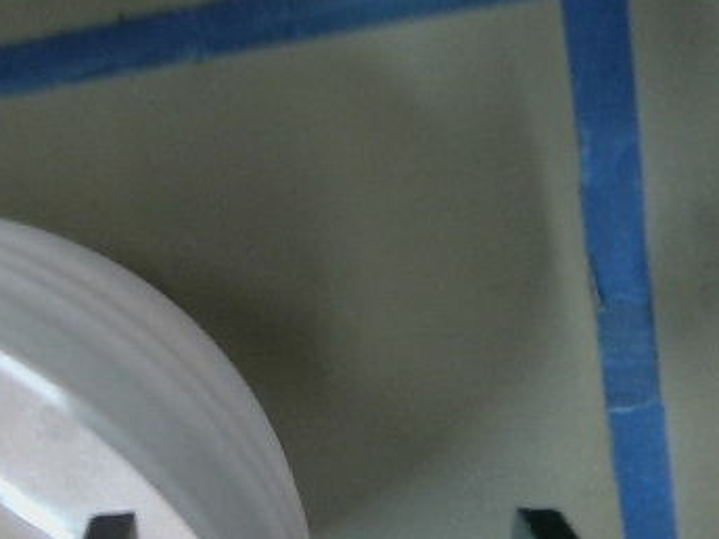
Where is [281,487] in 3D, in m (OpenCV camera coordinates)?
(-0.013, 0.035, 0.156)

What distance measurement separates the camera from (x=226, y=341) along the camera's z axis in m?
0.198

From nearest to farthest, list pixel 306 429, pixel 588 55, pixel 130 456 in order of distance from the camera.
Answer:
pixel 130 456
pixel 588 55
pixel 306 429

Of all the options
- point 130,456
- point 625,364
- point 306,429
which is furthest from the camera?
point 306,429

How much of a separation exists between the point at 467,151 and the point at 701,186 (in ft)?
0.126

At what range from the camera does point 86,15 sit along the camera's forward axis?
17.0cm

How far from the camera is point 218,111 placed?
17.5cm

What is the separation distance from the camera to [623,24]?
6.14 inches

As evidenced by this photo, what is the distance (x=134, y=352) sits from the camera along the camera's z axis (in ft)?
0.445

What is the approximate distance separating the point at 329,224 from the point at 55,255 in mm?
55

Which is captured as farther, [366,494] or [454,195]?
[366,494]

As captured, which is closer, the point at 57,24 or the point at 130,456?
the point at 130,456

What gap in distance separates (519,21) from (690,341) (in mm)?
66

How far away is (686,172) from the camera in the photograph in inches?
6.51

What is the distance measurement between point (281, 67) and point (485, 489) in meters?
0.096

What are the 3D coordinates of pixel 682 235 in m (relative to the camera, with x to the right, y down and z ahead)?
(0.055, -0.006, 0.171)

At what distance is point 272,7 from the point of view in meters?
0.164

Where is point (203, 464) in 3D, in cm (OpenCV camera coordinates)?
(-2.1, 2.7, 13.3)

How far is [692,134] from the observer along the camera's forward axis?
0.162m

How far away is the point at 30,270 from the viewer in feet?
0.451

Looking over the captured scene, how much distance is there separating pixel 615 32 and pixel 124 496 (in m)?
0.144

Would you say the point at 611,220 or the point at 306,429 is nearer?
the point at 611,220

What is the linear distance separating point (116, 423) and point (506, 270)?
83 millimetres
